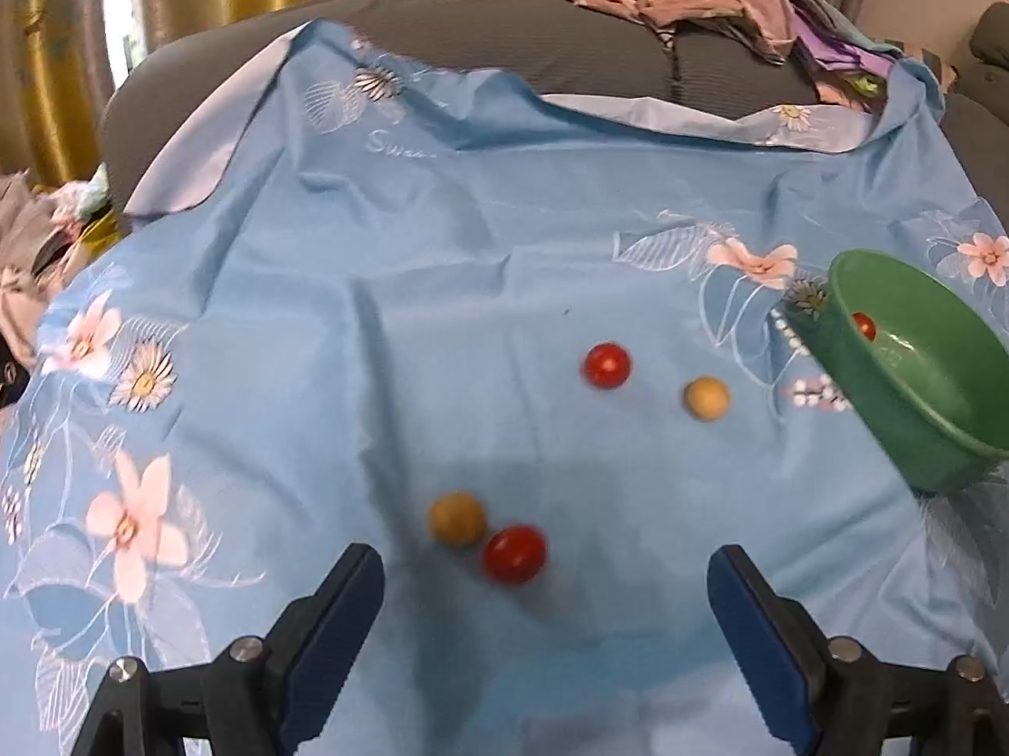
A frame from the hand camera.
In the robot's view, is the small red tomato near [517, 549] narrower than 5 centimeters? Return JSON.
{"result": true}
Looking at the picture, would you say the blue floral cloth near [382, 294] is left or right of the green bowl near [935, 387]? Return JSON.
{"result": "left"}
Would a person carrying the small red tomato near [517, 549] over to the green bowl near [935, 387] have to move it toward the right or the left side of the photo? Return JSON.
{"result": "right"}
The green bowl near [935, 387] stays put; to reach it, must the small red tomato near [517, 549] move farther from the camera or closer to it? Return JSON.
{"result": "farther"}
To get the small red tomato near [517, 549] onto the blue floral cloth near [382, 294], is the required image direction down or up? Return JSON.
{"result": "up"}
The small red tomato near [517, 549] won't move. To reach it, does the green bowl near [935, 387] go up or down in the image? Return JSON.
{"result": "down"}
